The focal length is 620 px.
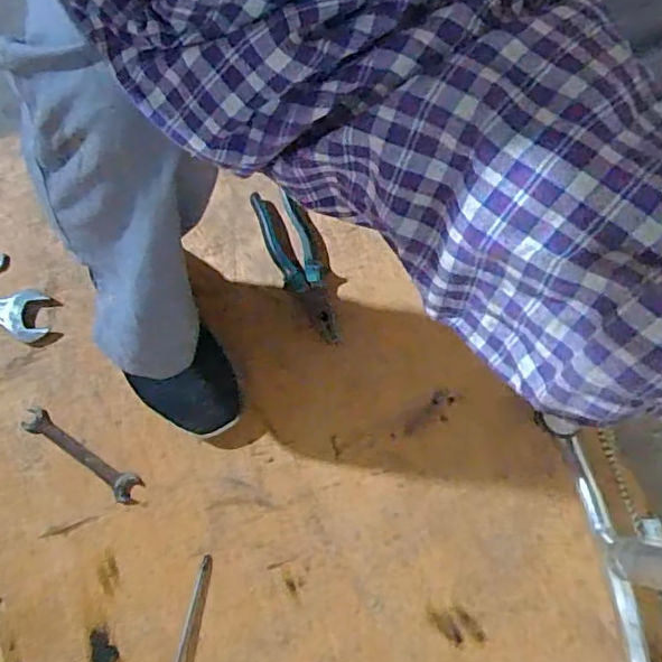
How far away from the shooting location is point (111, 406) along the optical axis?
2.164 ft

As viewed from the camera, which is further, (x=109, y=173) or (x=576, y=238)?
(x=109, y=173)

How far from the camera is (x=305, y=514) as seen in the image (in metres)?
0.654

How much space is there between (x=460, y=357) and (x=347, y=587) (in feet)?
0.887

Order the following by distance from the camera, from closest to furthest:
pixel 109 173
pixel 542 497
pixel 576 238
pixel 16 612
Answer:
pixel 576 238
pixel 109 173
pixel 16 612
pixel 542 497

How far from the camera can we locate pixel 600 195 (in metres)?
0.190

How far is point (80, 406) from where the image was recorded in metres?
0.645

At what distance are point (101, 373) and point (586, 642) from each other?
556 mm

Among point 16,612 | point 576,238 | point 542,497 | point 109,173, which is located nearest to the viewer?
point 576,238

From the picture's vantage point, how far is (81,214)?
35.7cm

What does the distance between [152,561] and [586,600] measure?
0.433 metres

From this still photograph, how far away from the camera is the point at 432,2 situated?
0.220 metres

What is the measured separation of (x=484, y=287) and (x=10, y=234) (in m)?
0.639

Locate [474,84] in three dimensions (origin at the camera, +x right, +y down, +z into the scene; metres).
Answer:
(0.046, -0.080, 0.202)

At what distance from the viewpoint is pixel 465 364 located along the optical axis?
2.368ft

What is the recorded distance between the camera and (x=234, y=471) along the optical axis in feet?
2.145

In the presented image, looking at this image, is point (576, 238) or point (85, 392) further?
point (85, 392)

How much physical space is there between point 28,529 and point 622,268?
2.015 feet

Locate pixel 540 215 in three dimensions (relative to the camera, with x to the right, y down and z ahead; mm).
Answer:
(64, -36, 199)

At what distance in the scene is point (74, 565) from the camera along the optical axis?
23.98 inches

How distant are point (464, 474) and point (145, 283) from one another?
0.436 m

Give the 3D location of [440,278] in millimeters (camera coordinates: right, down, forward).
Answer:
(40, -20, 237)

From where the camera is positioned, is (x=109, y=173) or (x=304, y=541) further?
(x=304, y=541)
